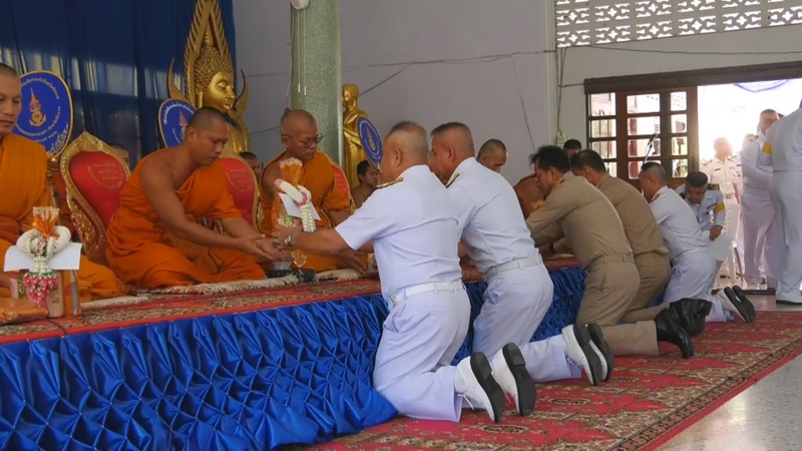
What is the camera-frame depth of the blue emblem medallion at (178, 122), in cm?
734.0
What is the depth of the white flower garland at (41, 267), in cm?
290.5
